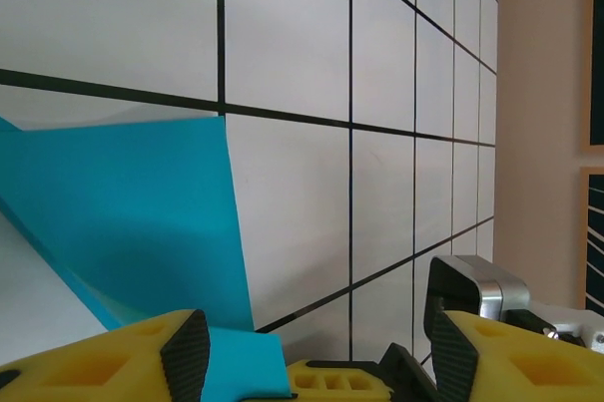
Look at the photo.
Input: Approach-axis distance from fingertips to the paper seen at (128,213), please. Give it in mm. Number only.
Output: 43
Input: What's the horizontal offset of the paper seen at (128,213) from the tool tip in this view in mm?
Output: left: 63
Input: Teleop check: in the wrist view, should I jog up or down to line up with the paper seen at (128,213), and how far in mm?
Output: up: 6
